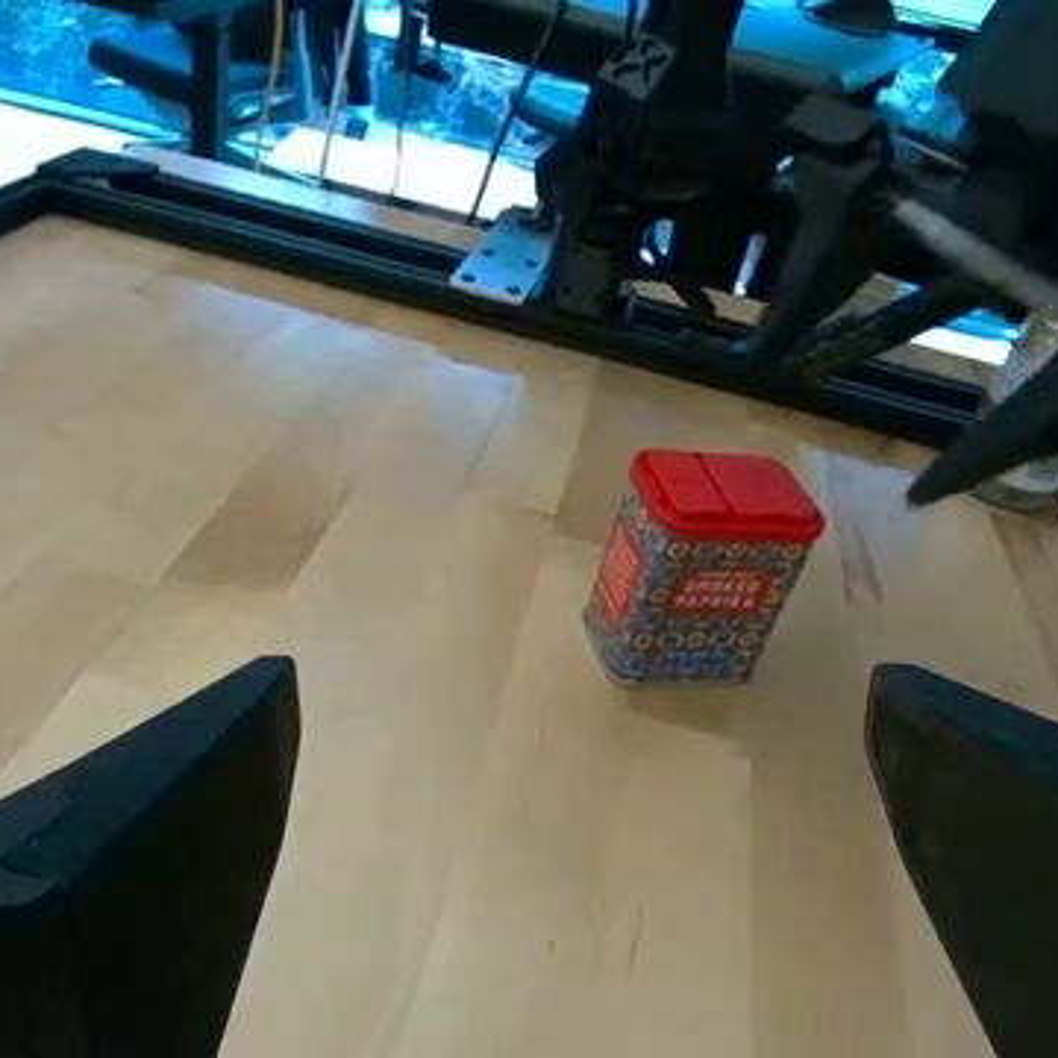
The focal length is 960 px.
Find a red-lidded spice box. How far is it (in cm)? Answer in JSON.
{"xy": [715, 530], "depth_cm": 32.6}
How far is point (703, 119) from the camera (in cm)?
53.1
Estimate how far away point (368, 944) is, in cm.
26.9
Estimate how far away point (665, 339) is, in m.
0.61
